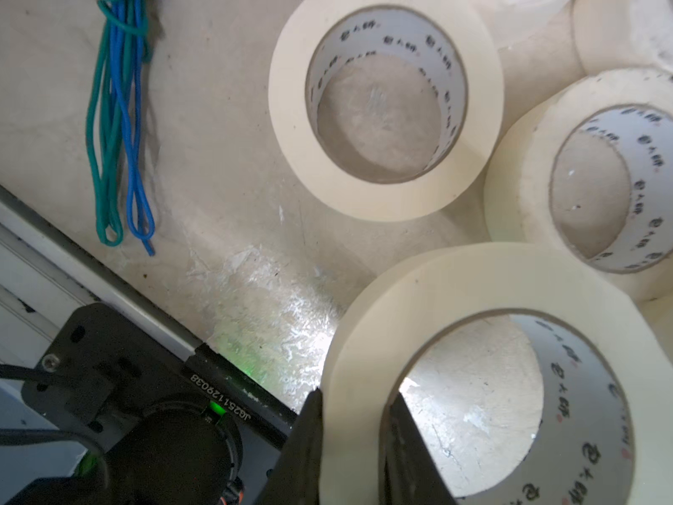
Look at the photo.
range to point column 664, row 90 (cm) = 12.8
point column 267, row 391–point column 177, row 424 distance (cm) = 5.4
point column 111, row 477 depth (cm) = 16.1
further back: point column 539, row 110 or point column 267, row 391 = point column 267, row 391
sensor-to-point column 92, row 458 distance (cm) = 18.0
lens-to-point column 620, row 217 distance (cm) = 16.7
